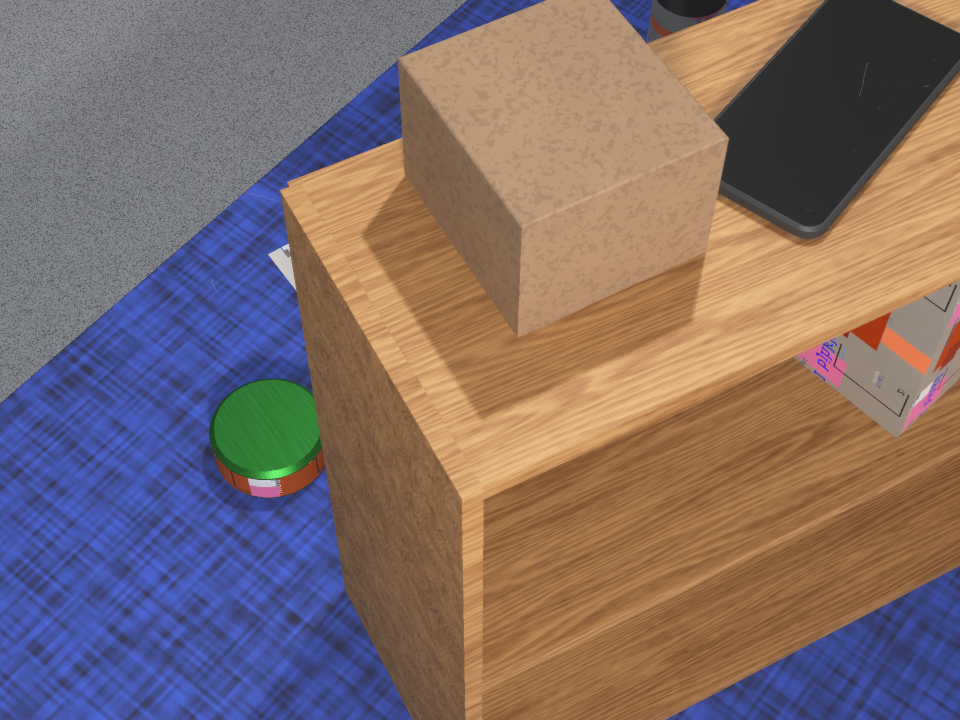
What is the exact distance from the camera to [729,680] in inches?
39.75

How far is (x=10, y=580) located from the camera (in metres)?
1.06

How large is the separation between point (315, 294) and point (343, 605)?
0.38 metres

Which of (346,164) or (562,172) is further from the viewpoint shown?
(346,164)

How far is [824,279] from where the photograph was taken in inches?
26.66

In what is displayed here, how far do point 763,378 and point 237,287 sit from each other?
1.562 feet

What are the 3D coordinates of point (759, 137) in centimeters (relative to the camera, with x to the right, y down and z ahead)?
(13.1, -10.4, 71.3)

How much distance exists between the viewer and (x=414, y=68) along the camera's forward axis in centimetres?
64.3

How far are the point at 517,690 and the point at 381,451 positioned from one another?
332 mm

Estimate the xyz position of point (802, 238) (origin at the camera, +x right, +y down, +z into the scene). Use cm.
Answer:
(14.6, -5.5, 69.0)

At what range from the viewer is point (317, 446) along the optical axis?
1083mm

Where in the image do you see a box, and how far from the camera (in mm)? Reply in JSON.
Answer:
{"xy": [559, 157], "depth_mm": 616}

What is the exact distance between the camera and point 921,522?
42.36 inches

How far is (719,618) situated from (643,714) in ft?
0.29

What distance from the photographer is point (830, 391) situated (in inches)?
35.07

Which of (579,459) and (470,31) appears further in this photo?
(579,459)

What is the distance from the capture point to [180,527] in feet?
3.56

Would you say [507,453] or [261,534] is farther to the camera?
[261,534]
